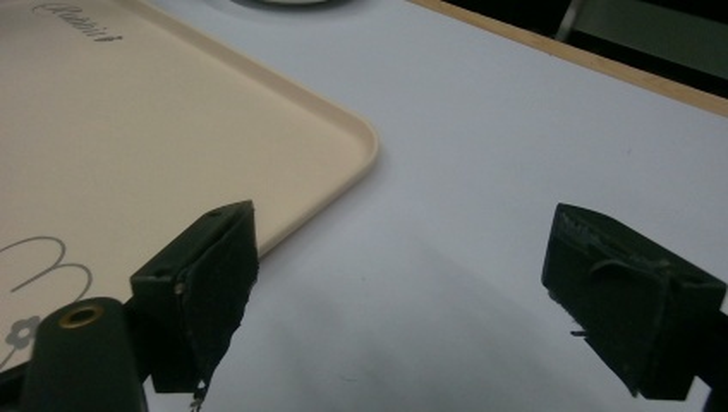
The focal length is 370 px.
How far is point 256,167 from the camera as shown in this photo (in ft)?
0.705

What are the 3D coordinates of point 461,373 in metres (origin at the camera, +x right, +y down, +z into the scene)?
(0.039, 0.067, 0.148)

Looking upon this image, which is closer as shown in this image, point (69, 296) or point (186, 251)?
point (186, 251)

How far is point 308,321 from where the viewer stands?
0.514ft

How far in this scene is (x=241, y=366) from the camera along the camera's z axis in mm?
142

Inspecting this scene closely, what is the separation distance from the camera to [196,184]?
20.2cm

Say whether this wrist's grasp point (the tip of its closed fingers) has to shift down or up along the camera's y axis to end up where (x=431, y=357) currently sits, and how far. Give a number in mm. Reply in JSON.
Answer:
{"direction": "down", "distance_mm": 55}

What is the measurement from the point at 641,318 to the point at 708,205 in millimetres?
231

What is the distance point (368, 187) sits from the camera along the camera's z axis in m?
0.214

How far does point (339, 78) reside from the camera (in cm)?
29.3

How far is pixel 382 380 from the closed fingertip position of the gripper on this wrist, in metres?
0.068

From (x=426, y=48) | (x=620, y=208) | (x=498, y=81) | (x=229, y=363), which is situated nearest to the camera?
(x=229, y=363)

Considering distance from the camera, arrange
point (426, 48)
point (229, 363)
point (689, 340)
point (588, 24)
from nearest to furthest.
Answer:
point (689, 340)
point (229, 363)
point (426, 48)
point (588, 24)

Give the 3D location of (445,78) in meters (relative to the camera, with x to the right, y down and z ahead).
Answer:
(0.068, -0.105, 0.307)

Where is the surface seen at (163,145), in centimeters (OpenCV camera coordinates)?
(-11.8, -3.6, 22.1)

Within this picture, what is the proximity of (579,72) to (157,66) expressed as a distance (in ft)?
1.162

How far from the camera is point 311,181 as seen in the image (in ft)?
0.692

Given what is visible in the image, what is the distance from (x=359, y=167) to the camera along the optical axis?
0.212m

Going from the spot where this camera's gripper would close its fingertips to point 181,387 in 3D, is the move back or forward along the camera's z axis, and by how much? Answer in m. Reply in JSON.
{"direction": "back", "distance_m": 0.044}

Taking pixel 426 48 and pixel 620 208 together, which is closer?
pixel 620 208

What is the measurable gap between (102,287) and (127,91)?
0.512 feet

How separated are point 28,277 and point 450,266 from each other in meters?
0.187

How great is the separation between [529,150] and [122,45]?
0.319 metres

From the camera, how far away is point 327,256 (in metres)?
0.180

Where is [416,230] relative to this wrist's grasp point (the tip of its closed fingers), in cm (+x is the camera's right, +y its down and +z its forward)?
(1.9, 0.7, 8.3)

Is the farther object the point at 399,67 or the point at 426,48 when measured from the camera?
the point at 426,48

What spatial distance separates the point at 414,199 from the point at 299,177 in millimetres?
66
